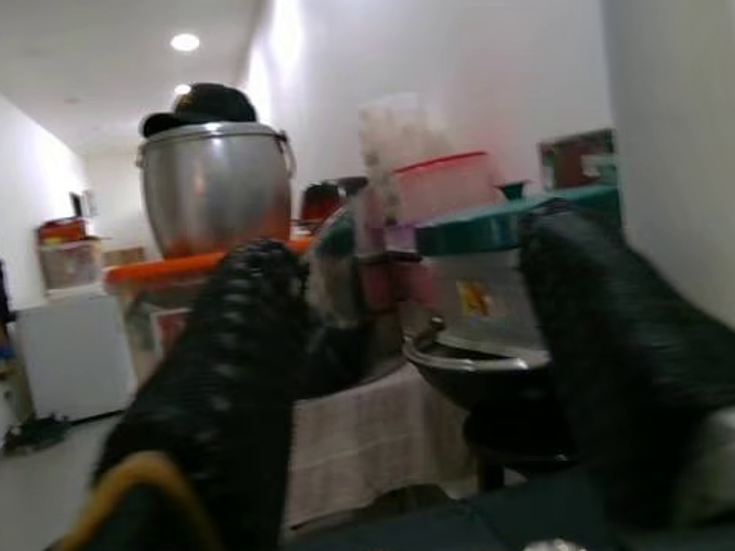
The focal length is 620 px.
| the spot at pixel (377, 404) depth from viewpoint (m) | 1.121 |
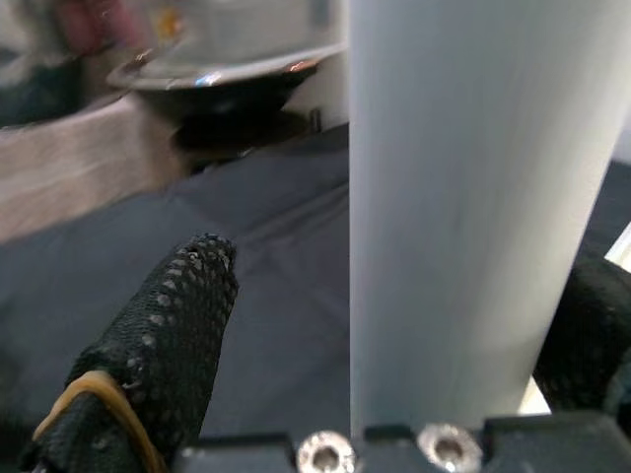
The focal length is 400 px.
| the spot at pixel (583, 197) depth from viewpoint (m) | 0.063 |
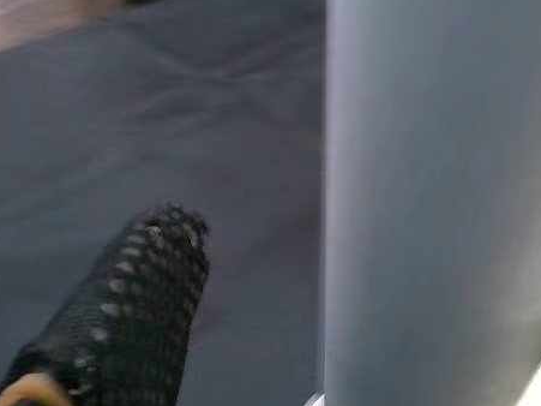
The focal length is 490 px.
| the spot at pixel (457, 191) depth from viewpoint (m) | 0.058 |
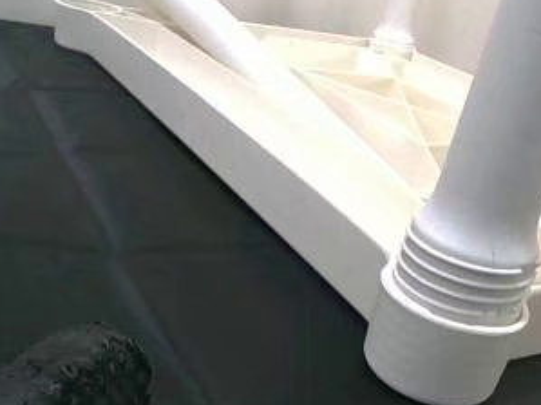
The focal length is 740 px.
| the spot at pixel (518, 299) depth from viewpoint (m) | 0.239 |
